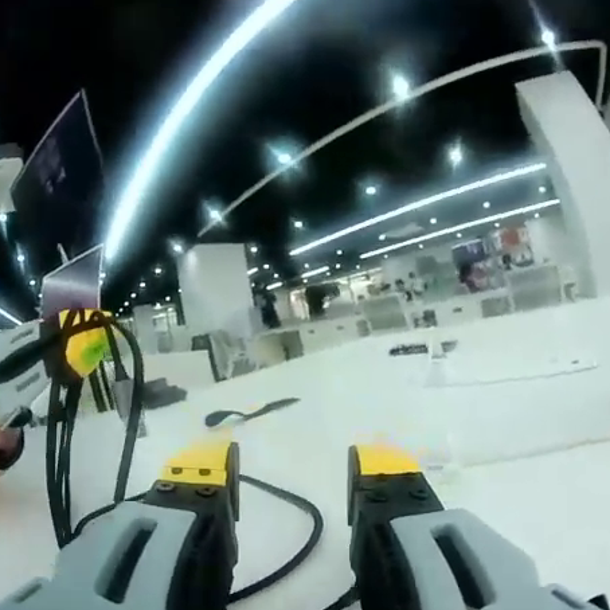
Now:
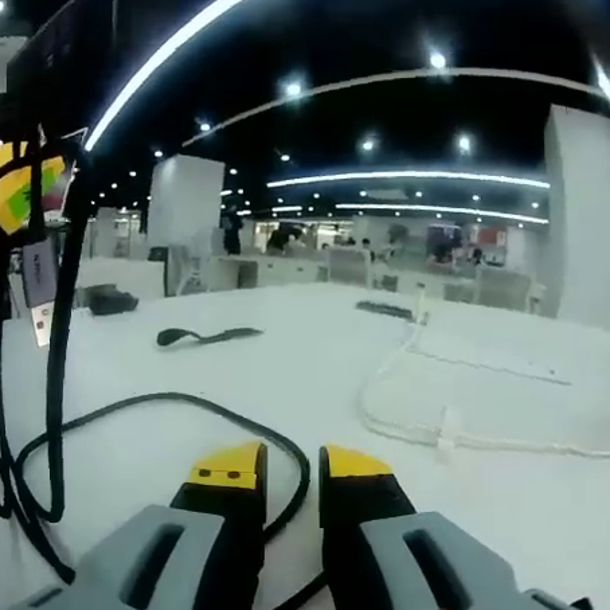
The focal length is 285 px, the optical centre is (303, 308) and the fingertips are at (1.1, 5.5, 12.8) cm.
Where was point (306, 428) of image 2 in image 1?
[336, 487]
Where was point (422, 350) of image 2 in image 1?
[450, 380]
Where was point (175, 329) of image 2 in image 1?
[220, 411]
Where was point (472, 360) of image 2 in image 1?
[496, 377]
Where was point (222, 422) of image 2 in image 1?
[265, 495]
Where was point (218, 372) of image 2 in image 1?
[260, 447]
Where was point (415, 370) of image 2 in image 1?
[446, 402]
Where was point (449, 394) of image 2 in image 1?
[479, 417]
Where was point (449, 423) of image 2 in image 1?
[478, 446]
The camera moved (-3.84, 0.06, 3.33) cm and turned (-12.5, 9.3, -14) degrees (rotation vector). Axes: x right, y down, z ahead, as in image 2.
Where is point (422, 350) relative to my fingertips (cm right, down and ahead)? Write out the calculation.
In image 1: (450, 380)
Lens distortion: too large to triangulate
Depth by eye: about 33.4 cm
Right of the camera: about 15.0 cm
Down from the camera: about 5.2 cm
Offset = (right, down, depth) - fingertips = (15.0, 5.2, 33.4) - (1.1, 5.5, 12.8) = (13.9, -0.3, 20.6) cm
Between the fingers? no
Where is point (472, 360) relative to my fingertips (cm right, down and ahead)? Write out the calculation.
In image 1: (496, 377)
Lens distortion: too large to triangulate
Depth by eye: about 29.3 cm
Right of the camera: about 20.2 cm
Down from the camera: about 6.3 cm
Offset = (right, down, depth) - fingertips = (20.2, 6.3, 29.3) - (1.1, 5.5, 12.8) = (19.1, 0.8, 16.5) cm
Between the fingers? no
